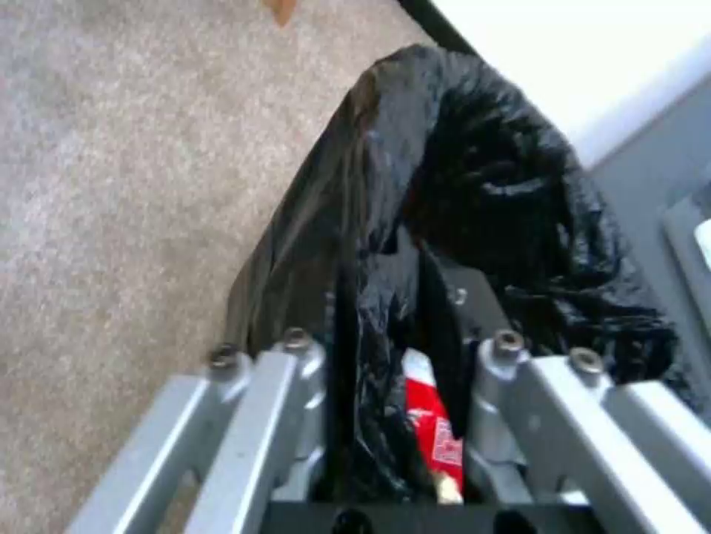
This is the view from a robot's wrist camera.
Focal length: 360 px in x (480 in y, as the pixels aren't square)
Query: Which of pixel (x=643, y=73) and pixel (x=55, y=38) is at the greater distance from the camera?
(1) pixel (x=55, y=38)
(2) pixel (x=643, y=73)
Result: (2)
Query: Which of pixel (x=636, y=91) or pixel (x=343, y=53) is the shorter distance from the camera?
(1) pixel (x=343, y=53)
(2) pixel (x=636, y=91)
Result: (1)
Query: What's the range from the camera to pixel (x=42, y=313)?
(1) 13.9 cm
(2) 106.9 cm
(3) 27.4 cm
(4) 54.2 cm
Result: (3)
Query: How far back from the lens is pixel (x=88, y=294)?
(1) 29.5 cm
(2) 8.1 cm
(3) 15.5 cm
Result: (1)
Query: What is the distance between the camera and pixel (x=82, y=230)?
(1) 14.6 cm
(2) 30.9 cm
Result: (2)
